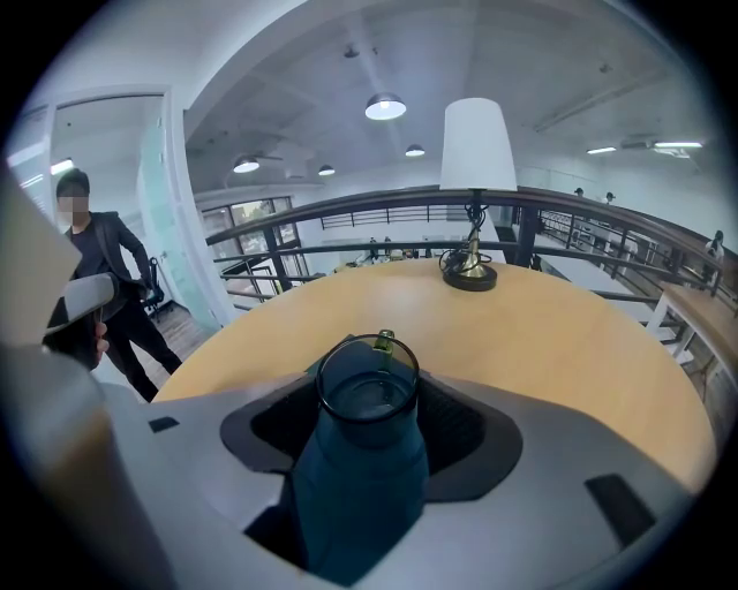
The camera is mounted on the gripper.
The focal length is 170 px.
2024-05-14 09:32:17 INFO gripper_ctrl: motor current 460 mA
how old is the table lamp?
can't tell from a photo
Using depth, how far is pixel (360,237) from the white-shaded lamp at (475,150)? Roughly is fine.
My estimate is 5959 mm.
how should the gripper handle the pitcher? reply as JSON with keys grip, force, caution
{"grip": "around the body or by the handle", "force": "gentle but firm", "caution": "keep it upright and move slowly, it may be breakable"}
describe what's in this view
A fisheye view of a blue see-through pitcher in front of a round wooden table with a lamp on it, beside a dark railing overlooking an office-like space, with a person in dark clothes standing at the left.
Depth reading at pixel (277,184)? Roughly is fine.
The camera is 4410 mm from pixel (277,184).
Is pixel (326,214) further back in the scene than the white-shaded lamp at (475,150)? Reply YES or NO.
YES.
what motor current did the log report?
460 mA
